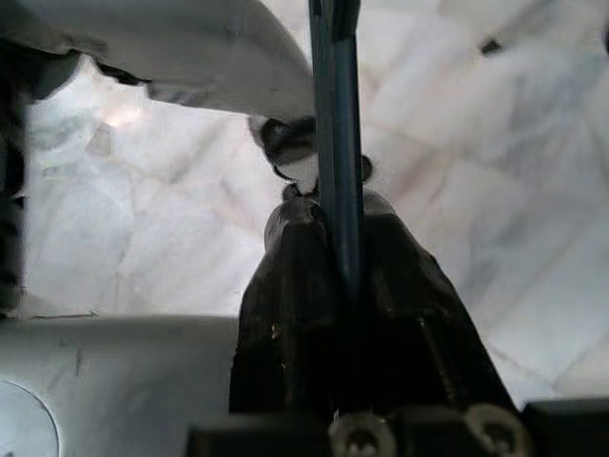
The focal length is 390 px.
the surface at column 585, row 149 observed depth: 66.3 cm.
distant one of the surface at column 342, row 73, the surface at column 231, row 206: The surface at column 231, row 206.
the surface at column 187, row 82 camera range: 26.3 cm.
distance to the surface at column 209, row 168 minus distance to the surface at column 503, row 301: 25.7 cm.
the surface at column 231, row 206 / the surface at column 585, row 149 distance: 68.8 cm.
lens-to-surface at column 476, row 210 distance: 69.5 cm.
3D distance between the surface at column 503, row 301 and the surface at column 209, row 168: 67.4 cm.
